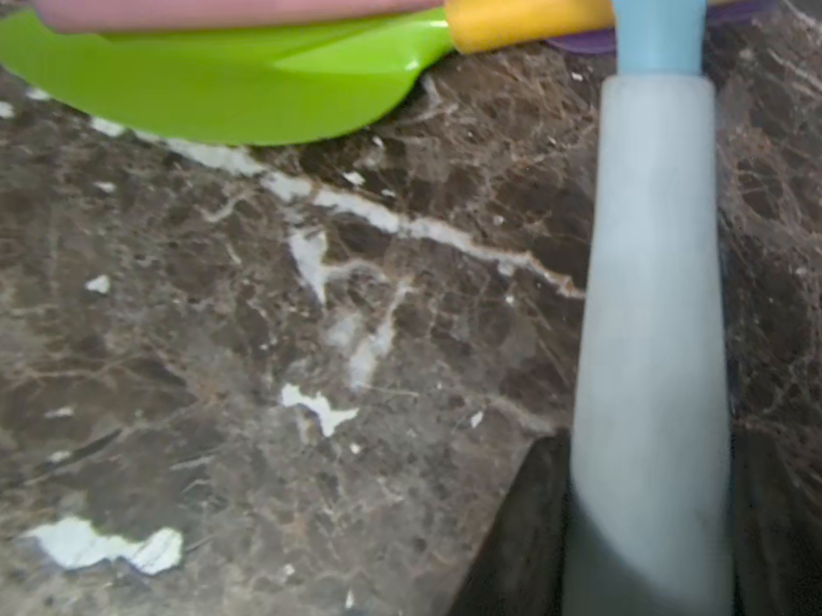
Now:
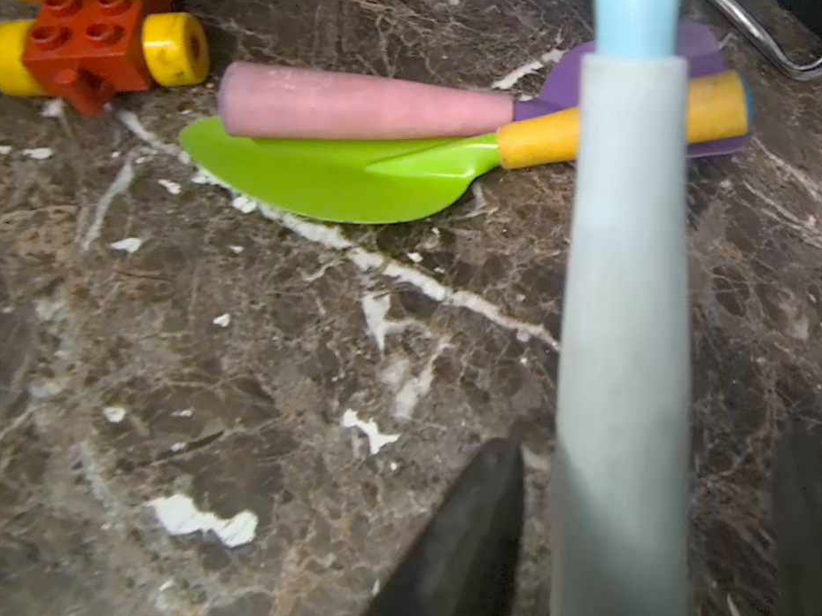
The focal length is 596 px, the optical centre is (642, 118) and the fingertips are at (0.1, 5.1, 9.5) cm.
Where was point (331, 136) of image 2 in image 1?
[209, 25]
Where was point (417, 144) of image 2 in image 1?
[337, 28]
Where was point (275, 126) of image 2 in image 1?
[120, 15]
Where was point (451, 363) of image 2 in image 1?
[417, 312]
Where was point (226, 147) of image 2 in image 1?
[61, 49]
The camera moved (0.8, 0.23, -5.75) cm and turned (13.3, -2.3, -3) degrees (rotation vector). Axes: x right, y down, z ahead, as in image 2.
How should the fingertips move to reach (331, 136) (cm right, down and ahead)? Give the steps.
In image 1: (209, 25)
Lens distortion: small
With the camera's turn undone = (209, 25) rotated by (-13.3, 2.3, 3) degrees = (251, 144)
Parallax in x = 251 - 331 = -80 px
Pixels from centre = 251 - 642 = -391 px
Depth = (focal length * move right - pixels from centre * move ahead) / parallax = (596 * 0.8 - (-391) * (-5.75)) / (-80) = (476.8 - 2248.25) / (-80) = -1771.45 / (-80) = 22.1 cm
Right of the camera = (x - centre x) * depth / focal length = (331 - 642) * 22.1 / 596 = -11.5 cm
Down from the camera = (y - centre y) * depth / focal length = (136 - 118) * 22.1 / 596 = 0.7 cm
From the fingertips = (right, down, depth) - fingertips = (-11.5, 0.7, 22.1) - (0.1, 5.1, 9.5) = (-11.6, -4.4, 12.6) cm
If I closed now, would that point be between the fingertips? no
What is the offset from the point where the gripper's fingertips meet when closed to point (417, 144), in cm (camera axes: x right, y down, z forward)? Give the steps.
In image 1: (337, 28)
Lens distortion: small
With the camera's turn undone = (337, 28) rotated by (-13.3, 2.3, 3) degrees = (371, 153)
Parallax in x = 371 - 417 = -46 px
Pixels from centre = 371 - 642 = -271 px
Depth = (focal length * move right - pixels from centre * move ahead) / parallax = (596 * 0.8 - (-271) * (-5.75)) / (-46) = (476.8 - 1558.25) / (-46) = -1081.45 / (-46) = 23.5 cm
Right of the camera = (x - centre x) * depth / focal length = (417 - 642) * 23.5 / 596 = -8.9 cm
Down from the camera = (y - centre y) * depth / focal length = (144 - 118) * 23.5 / 596 = 1.0 cm
From the fingertips = (right, down, depth) - fingertips = (-8.9, 1.0, 23.5) - (0.1, 5.1, 9.5) = (-9.0, -4.1, 14.0) cm
If I closed now, would that point be between the fingertips? no
